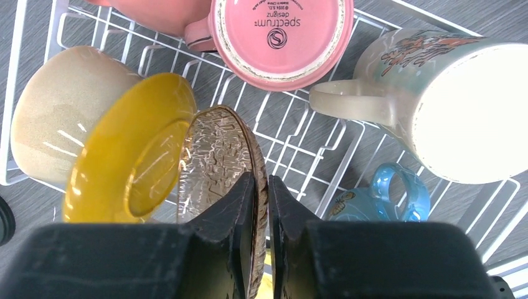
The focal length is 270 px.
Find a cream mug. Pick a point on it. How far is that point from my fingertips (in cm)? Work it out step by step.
Where the fingertips would meet: pixel (259, 180), depth: about 14.9 cm
Cream mug: pixel (76, 86), depth: about 18.0 cm
Forward = object depth - fingertip depth = 18.0 - 14.9 = 3.1 cm
Right of the fingertips: about -12.5 cm
Down from the fingertips: about -6.0 cm
Straight-line distance = sqrt(forward^2 + right^2 + down^2) = sqrt(3.1^2 + (-12.5)^2 + (-6.0)^2) = 14.2 cm
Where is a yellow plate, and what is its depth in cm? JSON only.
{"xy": [125, 174], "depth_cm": 17.0}
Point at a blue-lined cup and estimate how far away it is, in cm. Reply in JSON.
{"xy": [363, 205], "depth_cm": 26.6}
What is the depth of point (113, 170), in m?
0.164
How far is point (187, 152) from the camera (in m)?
0.177
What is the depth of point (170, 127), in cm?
19.5
